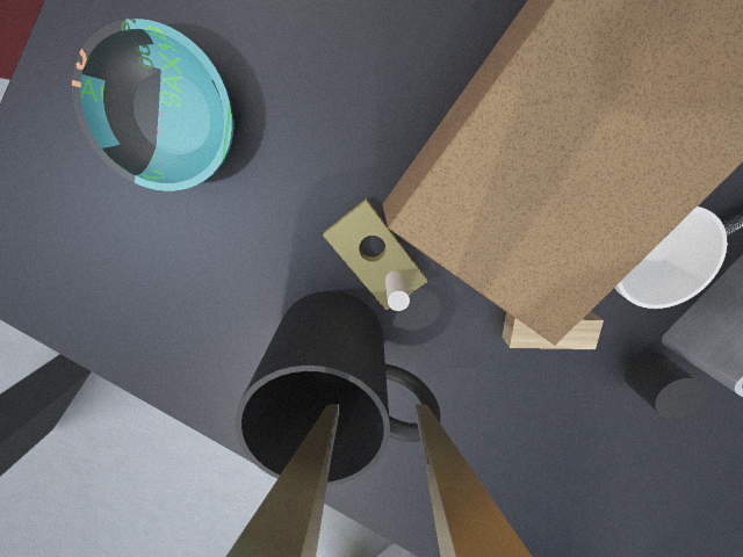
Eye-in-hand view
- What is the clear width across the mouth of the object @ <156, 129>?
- 7 cm
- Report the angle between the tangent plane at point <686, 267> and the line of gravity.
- 23°
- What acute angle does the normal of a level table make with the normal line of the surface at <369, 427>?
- 90°
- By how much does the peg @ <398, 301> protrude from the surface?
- 3 cm
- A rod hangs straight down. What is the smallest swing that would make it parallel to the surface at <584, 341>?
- 90°
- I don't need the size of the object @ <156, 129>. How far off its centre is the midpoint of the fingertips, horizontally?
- 18 cm
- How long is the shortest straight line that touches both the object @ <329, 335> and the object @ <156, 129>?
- 9 cm
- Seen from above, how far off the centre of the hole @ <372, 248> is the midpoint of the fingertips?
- 6 cm
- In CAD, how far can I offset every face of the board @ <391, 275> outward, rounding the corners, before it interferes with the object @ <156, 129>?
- 7 cm
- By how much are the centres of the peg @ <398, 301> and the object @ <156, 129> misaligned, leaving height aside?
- 16 cm
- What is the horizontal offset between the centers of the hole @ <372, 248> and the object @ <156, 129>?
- 14 cm
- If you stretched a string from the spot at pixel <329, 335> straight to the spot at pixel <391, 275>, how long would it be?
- 6 cm
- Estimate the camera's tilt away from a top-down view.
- 20°
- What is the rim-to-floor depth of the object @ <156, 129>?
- 2 cm
